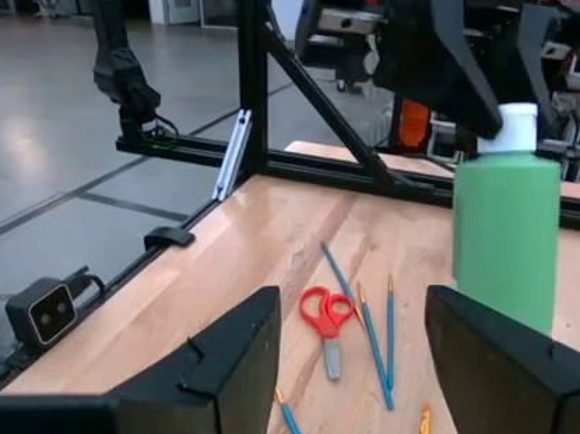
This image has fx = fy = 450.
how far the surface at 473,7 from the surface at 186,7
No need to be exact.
246 inches

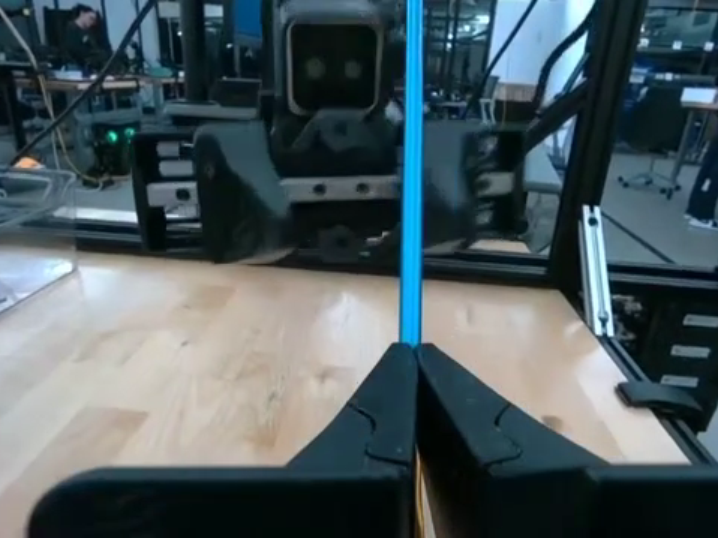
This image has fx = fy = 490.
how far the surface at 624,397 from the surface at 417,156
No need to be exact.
14 inches

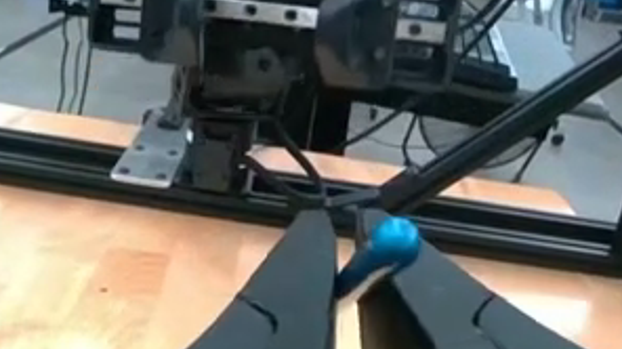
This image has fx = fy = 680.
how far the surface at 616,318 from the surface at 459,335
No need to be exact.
21 inches

